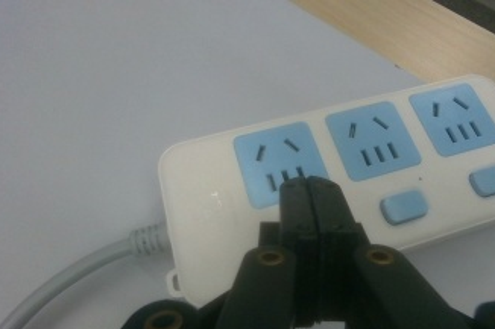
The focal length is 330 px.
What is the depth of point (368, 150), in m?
0.143
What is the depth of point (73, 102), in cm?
18.3
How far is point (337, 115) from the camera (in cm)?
15.0
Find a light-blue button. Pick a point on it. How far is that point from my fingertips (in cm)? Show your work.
Where the fingertips would meet: at (303, 201), depth ≈ 11.2 cm
Light-blue button: at (404, 206), depth ≈ 13.3 cm
Forward = object depth - fingertip depth = 13.3 - 11.2 = 2.1 cm
Right of the fingertips ≈ 4.2 cm
Down from the fingertips ≈ 0.4 cm
Distance = √(forward² + right² + down²) = √(2.1² + 4.2² + 0.4²) = 4.7 cm
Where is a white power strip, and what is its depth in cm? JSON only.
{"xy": [428, 152], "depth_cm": 14.5}
